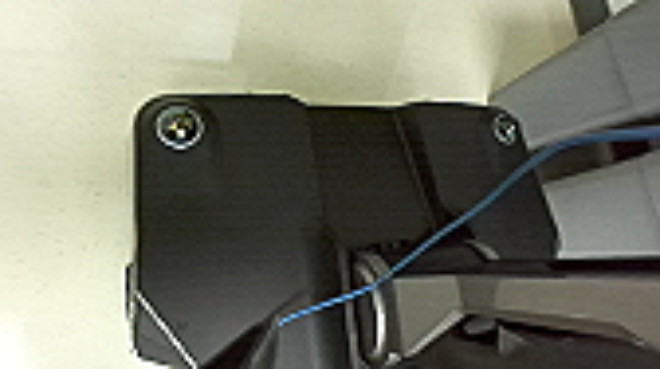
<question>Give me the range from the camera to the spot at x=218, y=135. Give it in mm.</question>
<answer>461</answer>
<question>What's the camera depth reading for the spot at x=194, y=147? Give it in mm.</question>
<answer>447</answer>
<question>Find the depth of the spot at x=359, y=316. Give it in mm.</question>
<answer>391</answer>
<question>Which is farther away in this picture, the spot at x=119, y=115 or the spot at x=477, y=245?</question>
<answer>spot at x=119, y=115</answer>
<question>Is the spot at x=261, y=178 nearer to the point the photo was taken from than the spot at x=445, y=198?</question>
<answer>Yes</answer>
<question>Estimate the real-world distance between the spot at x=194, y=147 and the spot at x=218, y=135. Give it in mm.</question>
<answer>33</answer>
